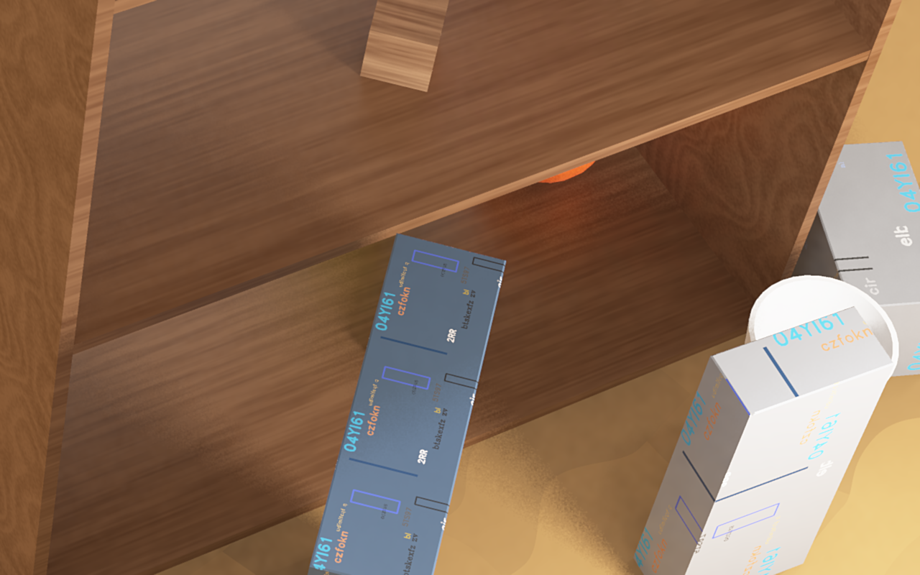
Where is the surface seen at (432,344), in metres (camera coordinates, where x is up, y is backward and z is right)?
(-0.027, -1.522, -0.013)

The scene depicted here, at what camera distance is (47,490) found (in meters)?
1.625

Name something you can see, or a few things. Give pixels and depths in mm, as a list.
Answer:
- cube (404, 42): 1638 mm

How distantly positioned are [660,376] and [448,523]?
0.168m

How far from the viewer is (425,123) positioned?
1.651m

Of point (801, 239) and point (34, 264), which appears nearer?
point (34, 264)

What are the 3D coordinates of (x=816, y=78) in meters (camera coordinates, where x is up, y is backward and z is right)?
(0.114, -1.786, 0.194)

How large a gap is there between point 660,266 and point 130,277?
461mm

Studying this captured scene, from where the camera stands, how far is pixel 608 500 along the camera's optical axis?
6.022 ft

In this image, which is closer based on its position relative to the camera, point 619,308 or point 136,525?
point 136,525

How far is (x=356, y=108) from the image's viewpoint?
1649 mm

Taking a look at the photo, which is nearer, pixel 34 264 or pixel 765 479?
pixel 34 264

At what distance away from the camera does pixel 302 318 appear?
186.7 cm

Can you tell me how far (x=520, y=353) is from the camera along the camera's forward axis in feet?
6.159

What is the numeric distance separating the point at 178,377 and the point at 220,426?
3.9 centimetres

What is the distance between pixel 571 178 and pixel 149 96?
0.398 meters

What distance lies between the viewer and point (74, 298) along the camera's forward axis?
59.13 inches

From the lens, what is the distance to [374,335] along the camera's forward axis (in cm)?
152.0
